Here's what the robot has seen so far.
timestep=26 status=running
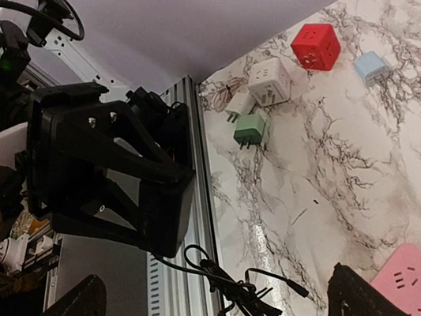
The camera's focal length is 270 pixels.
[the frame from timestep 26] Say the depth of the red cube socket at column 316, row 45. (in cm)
The camera is 38.2 centimetres from the red cube socket at column 316, row 45.
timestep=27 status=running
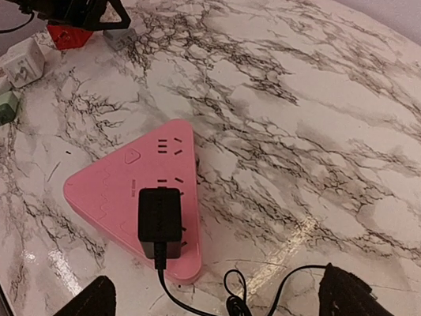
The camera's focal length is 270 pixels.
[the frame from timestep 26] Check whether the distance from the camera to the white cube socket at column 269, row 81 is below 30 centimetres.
no
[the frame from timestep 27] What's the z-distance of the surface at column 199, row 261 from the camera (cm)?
19.1 centimetres.
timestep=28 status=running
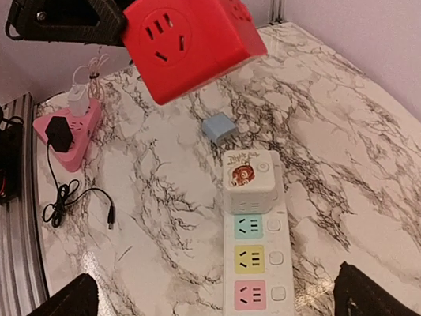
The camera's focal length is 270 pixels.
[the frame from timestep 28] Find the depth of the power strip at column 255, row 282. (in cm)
It's about 27.6 centimetres away.
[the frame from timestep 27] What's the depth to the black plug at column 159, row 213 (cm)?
The depth is 15.9 centimetres.
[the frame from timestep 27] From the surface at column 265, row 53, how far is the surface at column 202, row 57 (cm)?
Estimated: 9.0 centimetres.
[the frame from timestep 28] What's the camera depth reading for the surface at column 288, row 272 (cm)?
Maybe 28.0 centimetres.
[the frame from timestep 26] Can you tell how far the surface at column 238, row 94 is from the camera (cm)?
About 49.1 centimetres.
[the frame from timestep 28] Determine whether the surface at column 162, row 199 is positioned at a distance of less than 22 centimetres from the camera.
no
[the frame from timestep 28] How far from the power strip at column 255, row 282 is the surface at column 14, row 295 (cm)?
It comes to 34.0 centimetres.
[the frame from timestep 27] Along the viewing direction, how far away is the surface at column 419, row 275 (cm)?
I'd estimate 18.8 centimetres.
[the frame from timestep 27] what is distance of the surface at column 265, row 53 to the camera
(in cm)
The surface at column 265, row 53 sits about 36.1 centimetres away.
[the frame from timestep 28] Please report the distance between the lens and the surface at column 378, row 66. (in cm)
Estimated at 50.4 centimetres.
